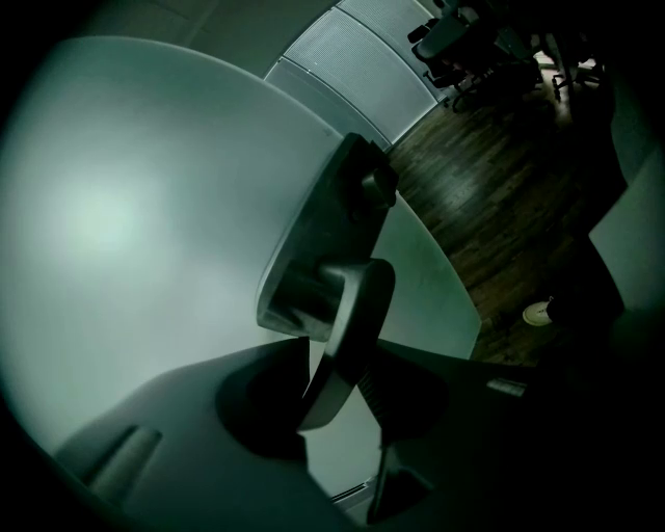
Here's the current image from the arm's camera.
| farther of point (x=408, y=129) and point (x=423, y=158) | point (x=408, y=129) |
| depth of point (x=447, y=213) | 1.07m |
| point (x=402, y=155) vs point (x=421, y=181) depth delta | 0.46m |
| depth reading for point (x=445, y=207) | 1.10m |
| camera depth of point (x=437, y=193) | 1.20m |
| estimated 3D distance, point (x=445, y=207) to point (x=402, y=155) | 1.35m |
